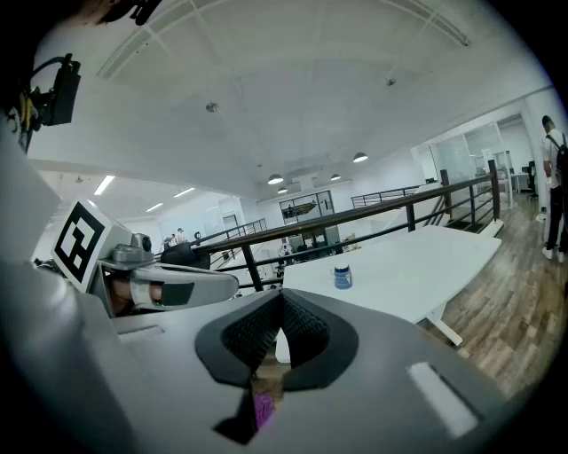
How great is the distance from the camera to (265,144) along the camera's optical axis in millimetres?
3594

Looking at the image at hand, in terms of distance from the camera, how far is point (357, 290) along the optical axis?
1.509ft

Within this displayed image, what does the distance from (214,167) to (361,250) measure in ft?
12.443

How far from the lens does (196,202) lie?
17.139 feet

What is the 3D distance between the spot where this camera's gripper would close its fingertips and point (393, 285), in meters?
0.554

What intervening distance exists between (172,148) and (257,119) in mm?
1903

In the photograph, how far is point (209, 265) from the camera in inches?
36.10

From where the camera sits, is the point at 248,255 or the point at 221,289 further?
the point at 248,255

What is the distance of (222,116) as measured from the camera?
7.014 feet

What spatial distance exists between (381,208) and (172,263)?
168.5cm

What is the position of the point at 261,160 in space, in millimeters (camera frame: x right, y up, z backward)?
(-750, 2204, -4288)

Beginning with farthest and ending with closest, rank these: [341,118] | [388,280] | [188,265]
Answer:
[341,118]
[188,265]
[388,280]

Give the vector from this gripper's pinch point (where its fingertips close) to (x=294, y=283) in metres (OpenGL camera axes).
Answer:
(0.061, -0.243, -0.534)

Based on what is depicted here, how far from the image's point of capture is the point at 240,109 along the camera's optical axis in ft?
7.054

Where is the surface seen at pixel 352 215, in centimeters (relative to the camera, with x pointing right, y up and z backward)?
(50.2, 6.2, -90.6)

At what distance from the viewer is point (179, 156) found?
6.885ft

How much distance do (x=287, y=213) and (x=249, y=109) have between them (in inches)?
206.05

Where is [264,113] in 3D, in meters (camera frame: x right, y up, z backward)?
(-0.409, 2.460, -2.468)

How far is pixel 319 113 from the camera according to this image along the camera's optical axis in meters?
2.864

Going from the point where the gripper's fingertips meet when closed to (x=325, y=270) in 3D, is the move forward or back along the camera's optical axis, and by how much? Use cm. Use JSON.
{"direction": "forward", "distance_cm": 58.7}

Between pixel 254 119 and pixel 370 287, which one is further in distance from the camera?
pixel 254 119

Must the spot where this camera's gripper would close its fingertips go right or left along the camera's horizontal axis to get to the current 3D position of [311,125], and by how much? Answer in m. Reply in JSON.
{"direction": "right", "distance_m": 0.819}

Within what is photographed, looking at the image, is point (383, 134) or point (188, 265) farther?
point (383, 134)

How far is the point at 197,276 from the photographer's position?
0.106 metres

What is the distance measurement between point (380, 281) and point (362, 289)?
3.63 inches

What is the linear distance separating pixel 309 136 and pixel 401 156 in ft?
10.754

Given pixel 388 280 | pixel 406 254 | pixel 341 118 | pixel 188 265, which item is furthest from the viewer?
pixel 341 118
